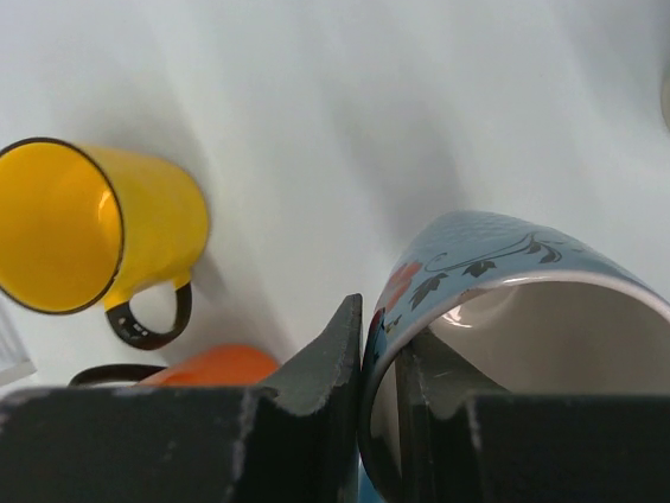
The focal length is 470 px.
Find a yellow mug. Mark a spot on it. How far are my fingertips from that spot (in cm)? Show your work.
Where the fingertips would meet: pixel (381, 308), depth: about 14.9 cm
Yellow mug: pixel (101, 223), depth: about 29.9 cm
Ahead = object depth - fingertip depth = 29.9 - 14.9 = 15.0 cm
Right of the fingertips: about -18.3 cm
Down from the fingertips: about -3.8 cm
Total distance = sqrt(ahead^2 + right^2 + down^2) = sqrt(15.0^2 + (-18.3)^2 + (-3.8)^2) = 24.0 cm
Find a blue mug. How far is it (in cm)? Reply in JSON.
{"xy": [541, 312], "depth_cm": 17.6}
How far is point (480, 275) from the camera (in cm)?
10.4
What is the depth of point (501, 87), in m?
0.260
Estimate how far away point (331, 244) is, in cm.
28.8
